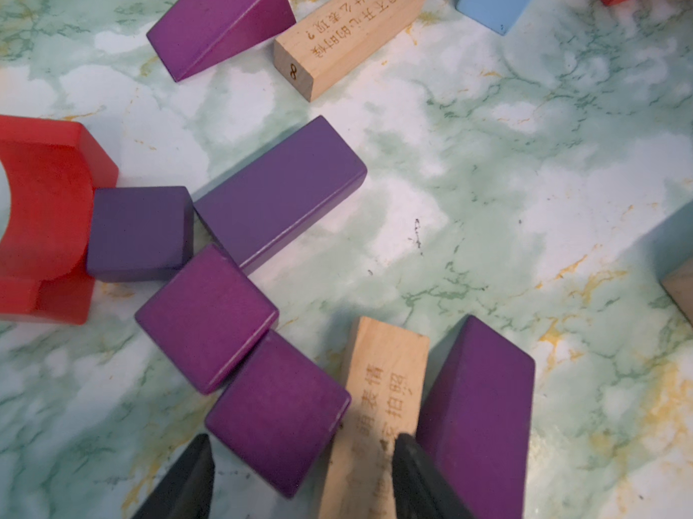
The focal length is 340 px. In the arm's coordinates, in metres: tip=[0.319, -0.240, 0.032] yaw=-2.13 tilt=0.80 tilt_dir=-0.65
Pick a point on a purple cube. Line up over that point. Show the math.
Purple cube: at (275, 416)
Spot straight below the gripper: (296, 451)
Error right in the image ≈ -0.006 m
Error up in the image ≈ 0.010 m
Image right, in the arm's axes = (cos(yaw), sin(yaw)) = (cos(-2.13), sin(-2.13)) = (-0.531, -0.848)
Image up, in the arm's axes = (-sin(yaw), cos(yaw)) = (0.848, -0.531)
Move = error right · image right + error up · image up = -0.006 · (-0.531, -0.848) + 0.010 · (0.848, -0.531) = (0.012, 0.000) m
New position = tip + move = (0.319, -0.240) + (0.012, 0.000) = (0.331, -0.240) m
Length of the move = √(0.012² + 0.000²) = 0.012 m
Already lined up (within 0.02 m)? 0.012 < 0.02, so yes
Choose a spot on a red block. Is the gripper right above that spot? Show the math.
Red block: at (30, 282)
Spot straight below the gripper: (296, 451)
Error right in the image ≈ -0.075 m
Error up in the image ≈ 0.043 m
Image right, in the arm's axes = (cos(yaw), sin(yaw)) = (cos(-2.13), sin(-2.13)) = (-0.531, -0.848)
Image up, in the arm's axes = (-sin(yaw), cos(yaw)) = (0.848, -0.531)
Move = error right · image right + error up · image up = -0.075 · (-0.531, -0.848) + 0.043 · (0.848, -0.531) = (0.076, 0.041) m
New position = tip + move = (0.319, -0.240) + (0.076, 0.041) = (0.395, -0.199) m
Length of the move = √(0.076² + 0.041²) = 0.086 m
Lined up (within 0.02 m)? 0.086 ≥ 0.02, so no
